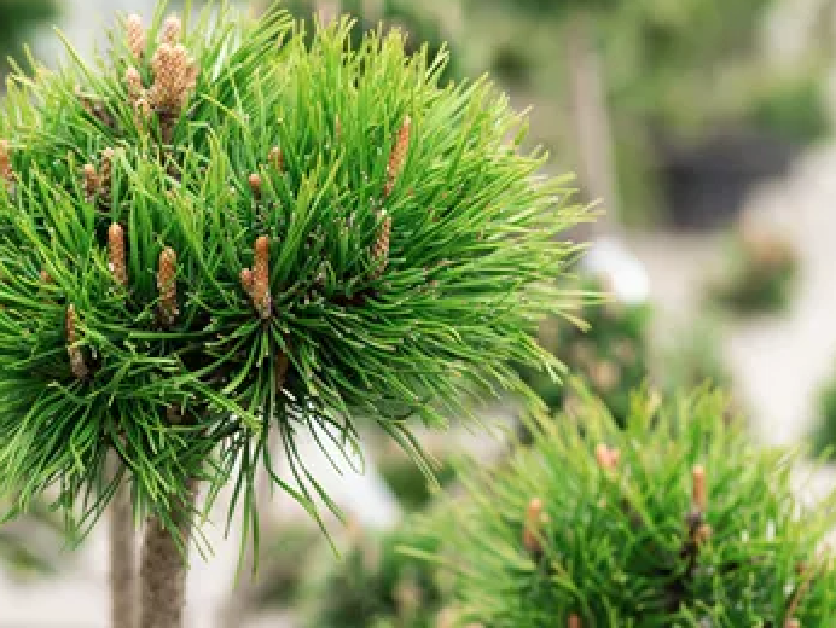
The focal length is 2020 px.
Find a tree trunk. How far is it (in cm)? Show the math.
Position in the image: (590, 119)
Opposite edges: (576, 13), (607, 230)
Size in the image = sqrt((607 - 576)**2 + (230 - 13)**2) = 219 px
Real size ~ 37.8 cm
Distance = focal length * real size / size in the image = 2020 * 37.8 / 219 = 348.7 cm
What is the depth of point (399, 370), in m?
1.801
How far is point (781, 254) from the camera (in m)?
4.182
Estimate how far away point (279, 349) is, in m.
1.801
